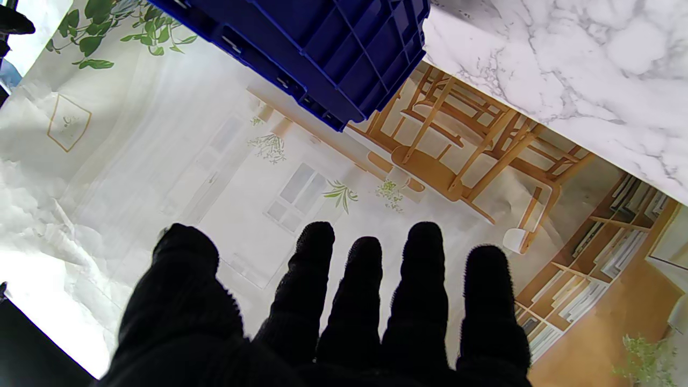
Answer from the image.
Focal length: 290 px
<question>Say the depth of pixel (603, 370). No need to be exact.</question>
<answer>Estimated at 56 cm.</answer>
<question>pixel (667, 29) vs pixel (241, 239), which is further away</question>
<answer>Pixel (241, 239).</answer>
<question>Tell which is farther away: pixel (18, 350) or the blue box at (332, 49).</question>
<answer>The more distant is pixel (18, 350).</answer>
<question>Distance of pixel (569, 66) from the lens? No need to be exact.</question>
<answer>Estimated at 24 cm.</answer>
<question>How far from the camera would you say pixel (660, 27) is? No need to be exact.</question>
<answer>16 cm.</answer>
